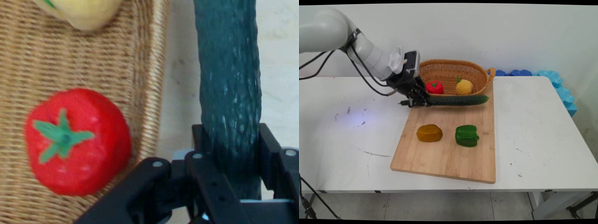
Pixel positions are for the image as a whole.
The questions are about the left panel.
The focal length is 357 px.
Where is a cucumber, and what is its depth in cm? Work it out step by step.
Pixel: (229, 69)
Opposite edges: (200, 82), (260, 79)
Size in pixels = √((260 - 200)² + (82 - 79)²) = 60 px
Actual size ≈ 3.0 cm
Distance from the camera = focal length · actual size / size in pixels = 357 · 3.0 / 60 = 17.9 cm
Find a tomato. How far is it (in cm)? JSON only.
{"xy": [78, 140], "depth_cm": 25.3}
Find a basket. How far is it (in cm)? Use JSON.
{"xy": [30, 51], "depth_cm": 34.3}
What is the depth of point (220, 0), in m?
0.18
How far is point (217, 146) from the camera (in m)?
0.18
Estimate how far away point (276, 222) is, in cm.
10.8
